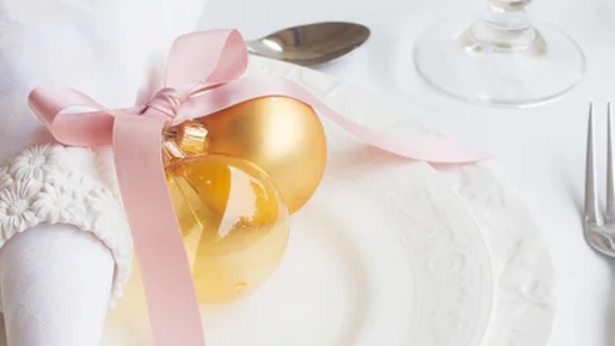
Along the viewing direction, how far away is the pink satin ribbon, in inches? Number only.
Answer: 20.5
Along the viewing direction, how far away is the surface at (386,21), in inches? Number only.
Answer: 29.1
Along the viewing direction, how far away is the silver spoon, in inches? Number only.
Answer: 27.6
